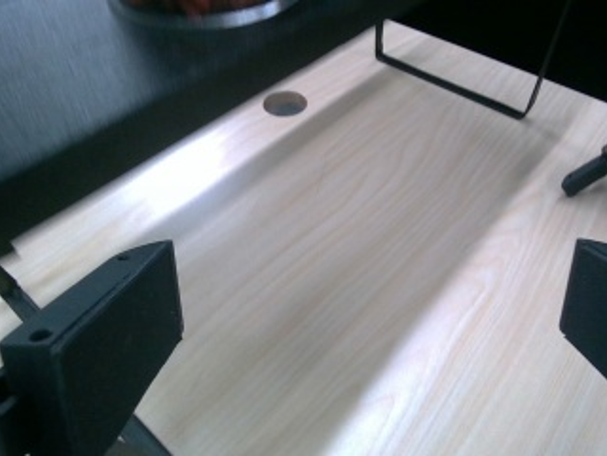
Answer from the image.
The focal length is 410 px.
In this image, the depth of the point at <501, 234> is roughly thirty-two centimetres.
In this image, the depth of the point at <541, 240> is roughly thirty-two centimetres.
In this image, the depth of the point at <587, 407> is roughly twenty-four centimetres.
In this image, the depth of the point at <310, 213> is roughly thirty-five centimetres.
